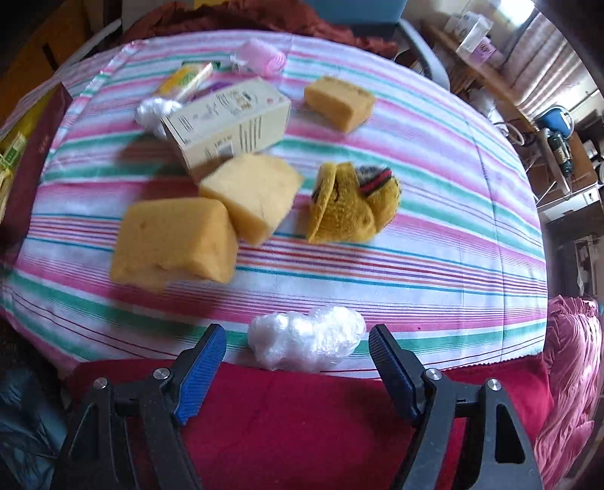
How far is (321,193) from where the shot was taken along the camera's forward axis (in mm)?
141

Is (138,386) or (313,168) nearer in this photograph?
(138,386)

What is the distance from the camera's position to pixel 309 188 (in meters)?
0.183

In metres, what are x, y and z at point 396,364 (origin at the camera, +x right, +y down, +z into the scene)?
(0.040, 0.041, 0.082)

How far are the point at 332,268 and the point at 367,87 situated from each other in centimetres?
24.5

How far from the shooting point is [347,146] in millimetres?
198

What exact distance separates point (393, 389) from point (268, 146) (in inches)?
7.66

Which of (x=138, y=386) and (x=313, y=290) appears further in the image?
(x=313, y=290)

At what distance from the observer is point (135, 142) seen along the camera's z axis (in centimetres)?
16.7

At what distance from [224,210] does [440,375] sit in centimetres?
12.6

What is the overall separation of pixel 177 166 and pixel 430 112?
1.083ft

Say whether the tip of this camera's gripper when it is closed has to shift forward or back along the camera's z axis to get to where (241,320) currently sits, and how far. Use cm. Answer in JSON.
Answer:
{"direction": "forward", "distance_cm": 2.7}

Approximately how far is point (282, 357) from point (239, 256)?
7.7 cm

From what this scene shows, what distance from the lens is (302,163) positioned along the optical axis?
0.187 m

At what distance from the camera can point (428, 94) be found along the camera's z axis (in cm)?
25.9

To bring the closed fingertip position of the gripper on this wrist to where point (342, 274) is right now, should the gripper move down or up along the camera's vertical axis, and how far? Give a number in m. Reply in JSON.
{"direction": "up", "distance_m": 0.028}

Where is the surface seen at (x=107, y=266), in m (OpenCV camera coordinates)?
(-0.155, 0.003, 0.144)

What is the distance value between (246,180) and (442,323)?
0.200m

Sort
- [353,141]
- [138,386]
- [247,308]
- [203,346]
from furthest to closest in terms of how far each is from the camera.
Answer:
1. [353,141]
2. [247,308]
3. [203,346]
4. [138,386]

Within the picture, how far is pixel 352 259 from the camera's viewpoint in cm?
17.7

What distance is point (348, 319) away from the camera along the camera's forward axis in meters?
0.138

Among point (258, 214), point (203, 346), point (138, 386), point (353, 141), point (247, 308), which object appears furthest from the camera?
point (353, 141)

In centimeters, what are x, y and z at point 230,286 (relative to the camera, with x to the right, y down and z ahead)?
(-4.7, 1.6, 15.9)

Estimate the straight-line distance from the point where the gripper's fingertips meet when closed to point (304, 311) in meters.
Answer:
0.035

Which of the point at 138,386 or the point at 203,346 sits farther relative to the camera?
the point at 203,346

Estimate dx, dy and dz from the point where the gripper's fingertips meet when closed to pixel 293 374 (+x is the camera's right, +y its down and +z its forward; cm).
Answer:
(-0.4, 3.4, 0.7)

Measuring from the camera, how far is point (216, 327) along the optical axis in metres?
0.107
